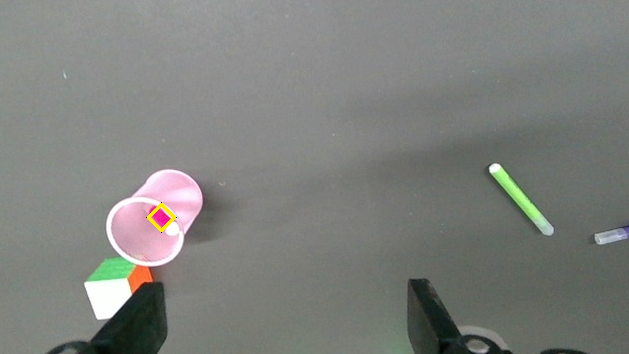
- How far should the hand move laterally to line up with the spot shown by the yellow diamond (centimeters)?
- left 17.6cm
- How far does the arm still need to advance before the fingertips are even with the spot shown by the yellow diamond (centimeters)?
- 34.0cm
